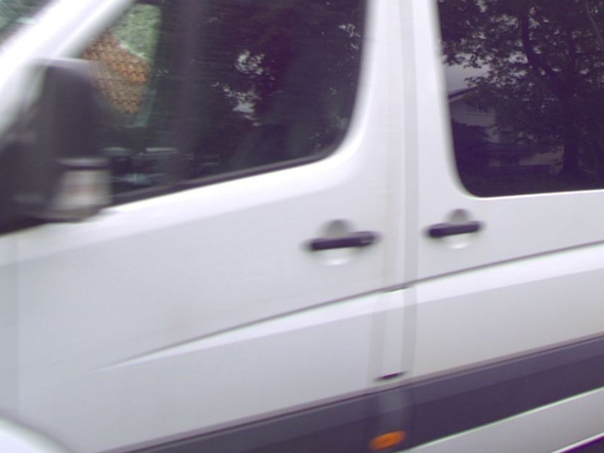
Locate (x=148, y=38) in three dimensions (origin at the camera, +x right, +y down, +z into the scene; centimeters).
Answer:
(-37, -45, 186)

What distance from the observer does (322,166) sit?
2.13 meters

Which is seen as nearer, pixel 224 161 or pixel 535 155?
pixel 224 161

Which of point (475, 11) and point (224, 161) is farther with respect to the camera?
point (475, 11)

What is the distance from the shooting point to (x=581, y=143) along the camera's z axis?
2.74m

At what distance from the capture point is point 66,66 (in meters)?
1.81

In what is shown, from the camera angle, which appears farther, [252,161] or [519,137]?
[519,137]

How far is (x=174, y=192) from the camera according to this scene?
1954mm

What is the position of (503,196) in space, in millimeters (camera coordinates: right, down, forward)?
(710, -96, 2569)

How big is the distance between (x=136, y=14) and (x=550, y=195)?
5.19 ft

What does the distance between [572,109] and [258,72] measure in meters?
1.33

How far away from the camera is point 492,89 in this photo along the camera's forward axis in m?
2.46

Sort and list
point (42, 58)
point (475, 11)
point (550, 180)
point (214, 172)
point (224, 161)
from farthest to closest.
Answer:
point (550, 180)
point (475, 11)
point (224, 161)
point (214, 172)
point (42, 58)

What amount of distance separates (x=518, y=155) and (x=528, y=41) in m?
0.44

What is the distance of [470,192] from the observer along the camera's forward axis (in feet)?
8.17

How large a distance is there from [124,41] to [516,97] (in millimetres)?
1274

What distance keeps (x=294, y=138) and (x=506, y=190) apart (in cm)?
86

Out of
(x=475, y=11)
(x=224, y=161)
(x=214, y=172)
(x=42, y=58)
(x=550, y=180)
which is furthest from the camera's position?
(x=550, y=180)

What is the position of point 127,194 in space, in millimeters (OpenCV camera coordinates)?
(-413, -77, 1876)

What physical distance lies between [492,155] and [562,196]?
1.50 ft

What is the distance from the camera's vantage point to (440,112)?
243cm

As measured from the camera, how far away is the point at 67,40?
72.6 inches

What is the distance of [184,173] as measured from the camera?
2.06m
